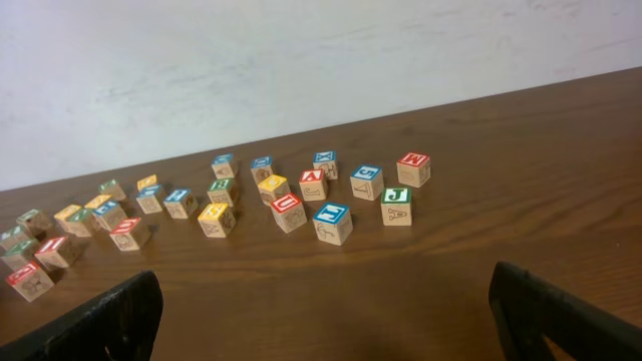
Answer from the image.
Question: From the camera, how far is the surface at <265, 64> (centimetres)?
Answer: approx. 56.6 cm

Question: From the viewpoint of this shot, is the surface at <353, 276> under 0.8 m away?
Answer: yep

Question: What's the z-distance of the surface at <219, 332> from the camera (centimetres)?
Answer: approx. 28.9 cm

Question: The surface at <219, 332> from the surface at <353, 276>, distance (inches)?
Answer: approx. 5.2 in

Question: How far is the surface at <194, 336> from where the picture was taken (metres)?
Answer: approx. 0.290 m

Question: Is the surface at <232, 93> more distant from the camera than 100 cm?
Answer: nope

